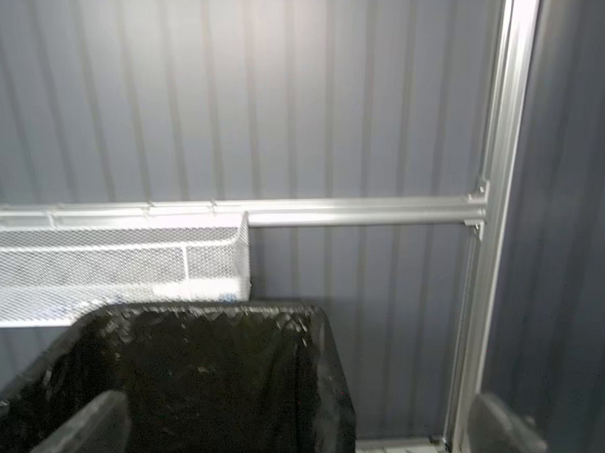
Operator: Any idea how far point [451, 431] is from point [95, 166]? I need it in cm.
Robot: roughly 78.2 centimetres
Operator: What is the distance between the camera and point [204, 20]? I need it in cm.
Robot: roughly 46.2 centimetres
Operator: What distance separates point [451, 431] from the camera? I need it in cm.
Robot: roughly 71.0 centimetres
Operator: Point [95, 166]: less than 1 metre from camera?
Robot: yes
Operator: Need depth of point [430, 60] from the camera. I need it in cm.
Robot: roughly 49.2 centimetres
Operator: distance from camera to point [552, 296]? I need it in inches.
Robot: roughly 17.9 inches
